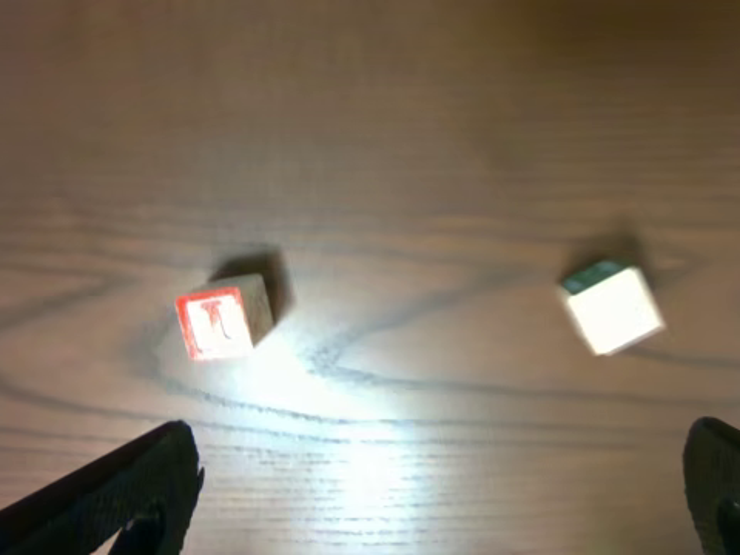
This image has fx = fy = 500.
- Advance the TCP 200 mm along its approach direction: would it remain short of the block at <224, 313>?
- no
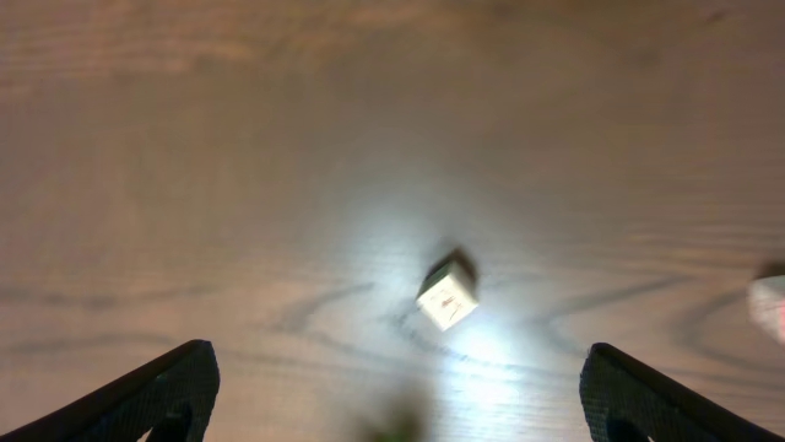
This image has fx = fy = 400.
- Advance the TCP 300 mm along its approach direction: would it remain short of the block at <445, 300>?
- no
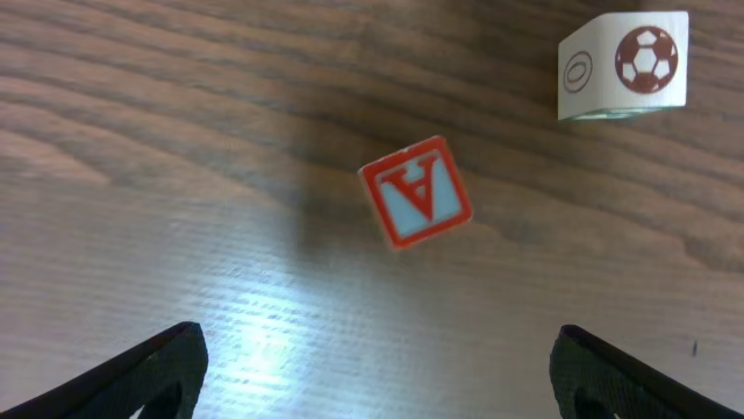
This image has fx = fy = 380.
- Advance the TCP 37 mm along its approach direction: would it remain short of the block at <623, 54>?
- yes
